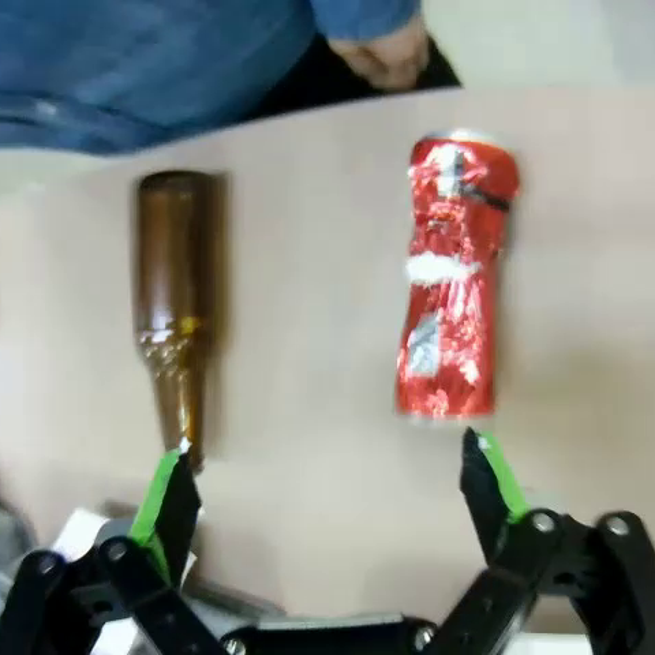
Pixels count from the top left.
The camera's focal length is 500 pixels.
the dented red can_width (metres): 0.04
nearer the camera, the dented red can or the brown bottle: dented red can
